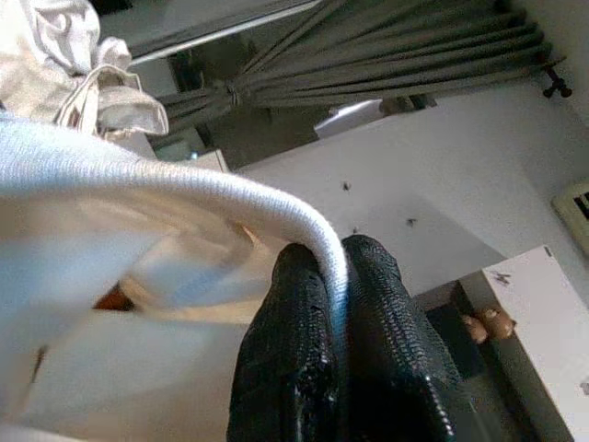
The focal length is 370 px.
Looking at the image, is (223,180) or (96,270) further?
(96,270)

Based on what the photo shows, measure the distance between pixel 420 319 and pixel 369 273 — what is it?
1.3 cm

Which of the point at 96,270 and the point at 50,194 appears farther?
the point at 96,270

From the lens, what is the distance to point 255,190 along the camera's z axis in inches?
2.94

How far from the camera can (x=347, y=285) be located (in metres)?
0.073

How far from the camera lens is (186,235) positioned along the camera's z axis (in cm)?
11.5

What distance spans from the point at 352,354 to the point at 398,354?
1.1 cm

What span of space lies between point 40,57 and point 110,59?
0.553 feet

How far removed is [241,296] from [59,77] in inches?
20.95

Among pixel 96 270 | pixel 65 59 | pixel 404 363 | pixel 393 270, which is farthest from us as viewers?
pixel 65 59

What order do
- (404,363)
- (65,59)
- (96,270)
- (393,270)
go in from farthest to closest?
1. (65,59)
2. (96,270)
3. (393,270)
4. (404,363)

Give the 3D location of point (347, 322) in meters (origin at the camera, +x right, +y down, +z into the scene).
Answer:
(0.010, 0.020, 0.071)

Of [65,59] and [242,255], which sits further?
[65,59]

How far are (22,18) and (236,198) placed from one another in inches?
27.54

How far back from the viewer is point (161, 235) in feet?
0.377

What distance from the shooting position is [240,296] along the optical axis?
0.125 meters

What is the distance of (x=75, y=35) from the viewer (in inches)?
24.47

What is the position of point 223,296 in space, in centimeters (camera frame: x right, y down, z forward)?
(-2.4, 2.7, 12.7)

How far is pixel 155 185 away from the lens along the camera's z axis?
74 mm

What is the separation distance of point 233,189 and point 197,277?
0.060m

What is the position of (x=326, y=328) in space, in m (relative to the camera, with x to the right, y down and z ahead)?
(0.006, 0.019, 0.063)

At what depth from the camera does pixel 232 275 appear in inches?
4.78

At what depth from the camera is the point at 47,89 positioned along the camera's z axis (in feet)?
1.589
